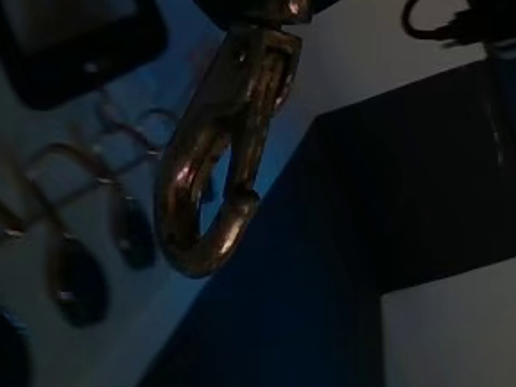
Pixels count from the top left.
Before the grasp: does the curved metal hook at (x=246, y=85) fit within a 3 centimeters grip aperture? Yes or no? Yes.
Looking at this photo, what's the depth of the curved metal hook at (x=246, y=85) in cm? Tell me briefly. The curved metal hook at (x=246, y=85) sits about 9.6 centimeters away.
Tell me the actual length of the curved metal hook at (x=246, y=85). Answer in cm. Tell me briefly. Roughly 3.4 centimeters at its longest.
